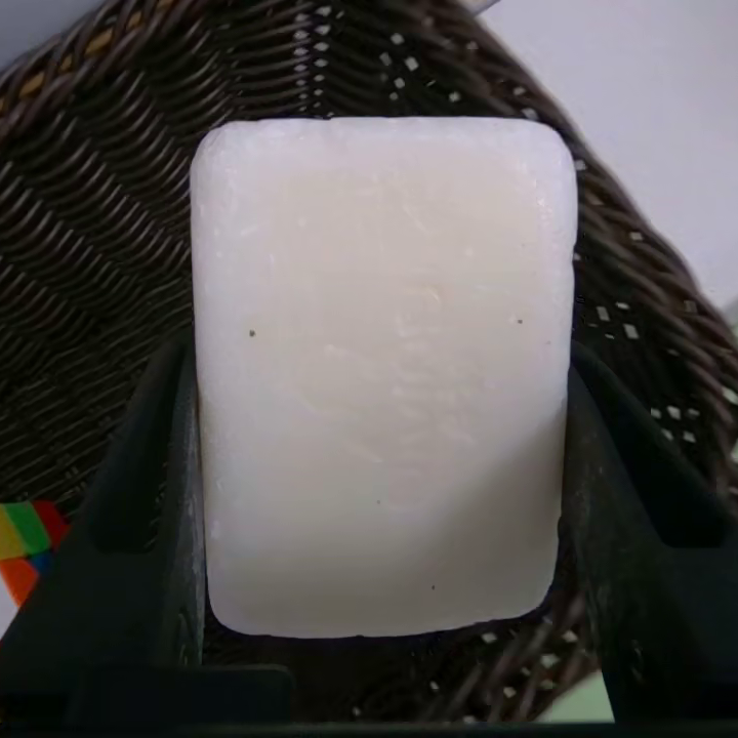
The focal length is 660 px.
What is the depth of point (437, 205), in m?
0.106
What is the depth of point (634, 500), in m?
0.092
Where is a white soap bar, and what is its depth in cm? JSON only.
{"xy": [384, 229], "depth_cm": 10.6}
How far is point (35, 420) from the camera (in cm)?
24.9
